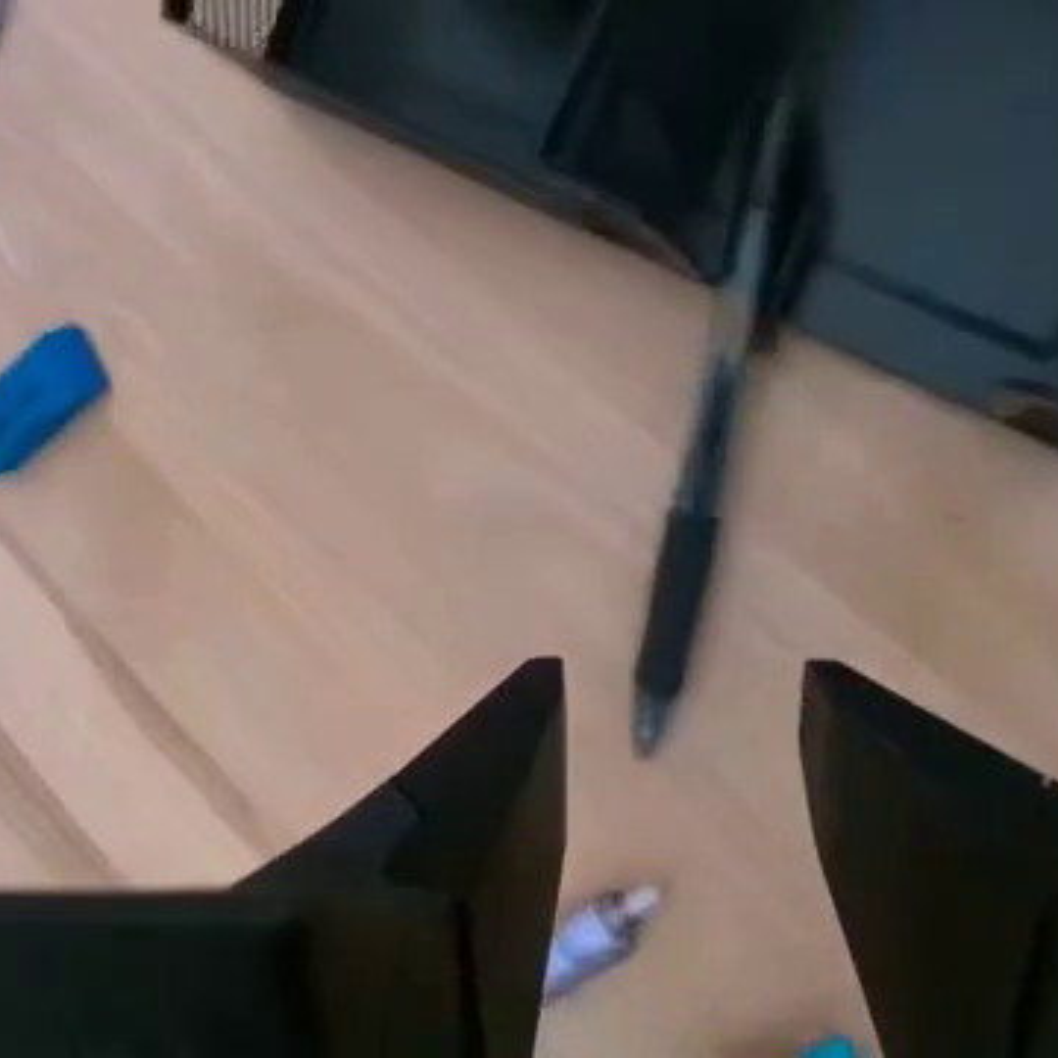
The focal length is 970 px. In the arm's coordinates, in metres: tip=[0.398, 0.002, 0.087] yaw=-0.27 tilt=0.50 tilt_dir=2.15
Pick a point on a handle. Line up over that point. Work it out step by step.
Handle: pixel (689, 545)
Spot straight below the gripper: (812, 614)
Gap right in the picture ≈ -0.025 m
Gap up in the picture ≈ 0.014 m
Picture right, in the arm's axes = (cos(yaw), sin(yaw)) = (cos(-0.27), sin(-0.27)) = (0.964, -0.267)
Picture up, in the arm's axes = (-sin(yaw), cos(yaw)) = (0.267, 0.964)
Move = gap right × picture right + gap up × picture up = -0.025 × (0.964, -0.267) + 0.014 × (0.267, 0.964) = (-0.020, 0.020) m
Target = tip + move = (0.398, 0.002) + (-0.020, 0.020) = (0.378, 0.022) m
Length of the move = √((-0.020)² + 0.020²) = 0.028 m
Lined up before moving (within 0.02 m)? 0.028 ≥ 0.02, so no
